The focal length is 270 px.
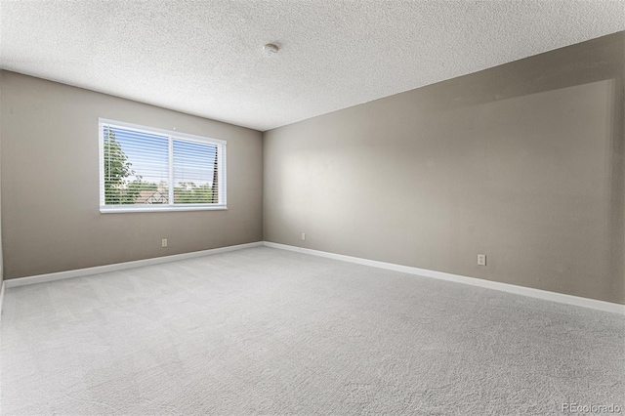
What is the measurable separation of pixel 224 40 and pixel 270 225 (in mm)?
3806

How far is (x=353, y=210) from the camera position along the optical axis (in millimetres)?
4363

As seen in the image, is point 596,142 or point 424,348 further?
point 596,142

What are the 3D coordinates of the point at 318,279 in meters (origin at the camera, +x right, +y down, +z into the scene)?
(0.08, 0.93, 3.42)

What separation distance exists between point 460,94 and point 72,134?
4992mm

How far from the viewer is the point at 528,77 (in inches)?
111

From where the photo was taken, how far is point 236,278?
3.45 meters

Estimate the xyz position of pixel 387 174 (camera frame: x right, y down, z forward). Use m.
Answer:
(1.11, -0.50, 3.96)

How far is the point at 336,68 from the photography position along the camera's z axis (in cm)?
302

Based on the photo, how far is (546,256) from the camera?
2.74m

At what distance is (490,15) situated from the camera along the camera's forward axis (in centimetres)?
216

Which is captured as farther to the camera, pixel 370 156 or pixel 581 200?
pixel 370 156

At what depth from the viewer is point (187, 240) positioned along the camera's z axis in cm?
465

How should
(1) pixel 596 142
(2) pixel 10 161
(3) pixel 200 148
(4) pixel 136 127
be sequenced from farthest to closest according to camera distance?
(3) pixel 200 148, (4) pixel 136 127, (2) pixel 10 161, (1) pixel 596 142

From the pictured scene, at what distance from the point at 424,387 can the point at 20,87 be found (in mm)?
4974

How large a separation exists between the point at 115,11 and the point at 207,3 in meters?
0.76

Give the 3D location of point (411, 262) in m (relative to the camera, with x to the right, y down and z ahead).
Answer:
(1.38, 0.76, 3.71)

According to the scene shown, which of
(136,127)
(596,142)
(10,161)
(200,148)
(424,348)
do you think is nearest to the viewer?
(424,348)

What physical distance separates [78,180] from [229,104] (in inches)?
90.5

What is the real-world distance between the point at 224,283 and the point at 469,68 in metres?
3.85

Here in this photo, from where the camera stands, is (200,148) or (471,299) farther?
(200,148)

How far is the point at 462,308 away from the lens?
251cm

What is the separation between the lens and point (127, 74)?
314 centimetres
